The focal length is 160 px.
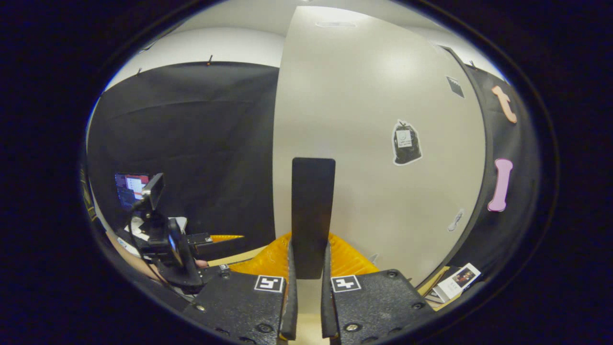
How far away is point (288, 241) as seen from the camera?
11.5 cm

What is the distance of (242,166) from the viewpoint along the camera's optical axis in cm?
87.3

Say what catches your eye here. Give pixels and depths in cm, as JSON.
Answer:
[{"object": "door handle", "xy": [312, 215], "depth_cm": 10.8}]

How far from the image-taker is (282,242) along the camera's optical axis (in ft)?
0.367

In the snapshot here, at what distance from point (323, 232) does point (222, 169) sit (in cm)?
86.9

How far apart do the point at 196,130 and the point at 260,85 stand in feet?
1.730

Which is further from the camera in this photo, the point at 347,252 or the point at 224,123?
the point at 224,123

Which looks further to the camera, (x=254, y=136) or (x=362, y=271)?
(x=254, y=136)

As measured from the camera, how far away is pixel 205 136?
2.335 feet

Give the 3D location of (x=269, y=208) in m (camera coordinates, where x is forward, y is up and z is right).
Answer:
(1.003, -0.243, -0.258)

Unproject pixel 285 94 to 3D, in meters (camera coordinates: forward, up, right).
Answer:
(0.137, 0.095, -0.022)

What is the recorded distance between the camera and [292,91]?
0.136 metres

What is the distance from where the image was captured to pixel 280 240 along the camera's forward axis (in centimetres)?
11.5

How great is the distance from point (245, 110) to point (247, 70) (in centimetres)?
35.6

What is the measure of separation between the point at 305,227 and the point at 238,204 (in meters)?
0.905

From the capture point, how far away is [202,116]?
0.673 m

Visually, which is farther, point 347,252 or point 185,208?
point 185,208

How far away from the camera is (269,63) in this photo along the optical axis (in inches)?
32.31
